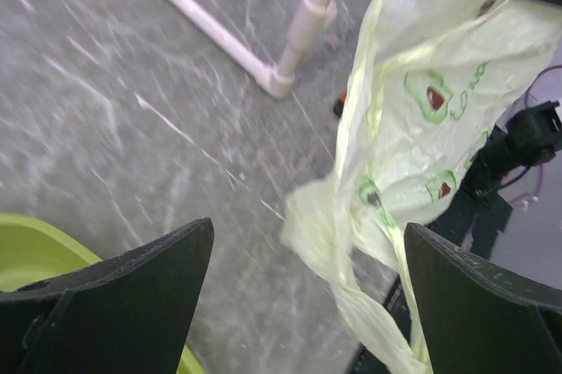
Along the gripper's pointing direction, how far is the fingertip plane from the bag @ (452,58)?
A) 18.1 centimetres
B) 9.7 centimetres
A
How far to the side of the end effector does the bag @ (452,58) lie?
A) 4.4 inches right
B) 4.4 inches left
A
